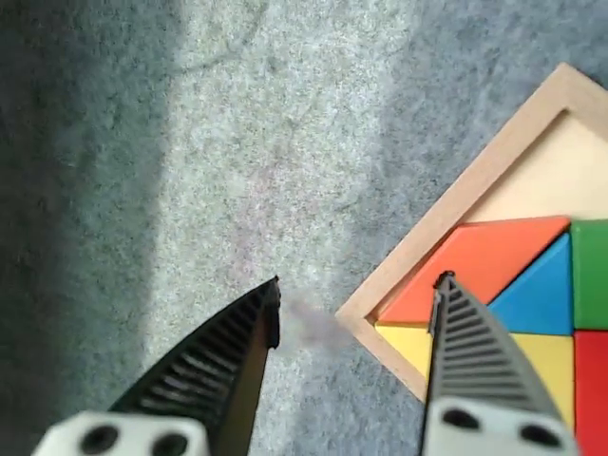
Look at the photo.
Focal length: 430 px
Along the camera's viewing axis, the spot at pixel (286, 47) is 17.4 centimeters out.
Along the camera's viewing axis, the spot at pixel (481, 196) is 15.1 centimeters out.
Along the camera's viewing axis, the spot at pixel (399, 41) is 15.6 centimeters out.
Along the camera's viewing axis, the spot at pixel (185, 310) is 22.3 centimeters out.
Along the camera's viewing axis, the spot at pixel (103, 187) is 23.2 centimeters out.
Along the camera's viewing axis, the spot at pixel (177, 399) is 8.3 centimeters out.
From where the picture was taken, the spot at pixel (598, 41) is about 13.2 centimeters away.
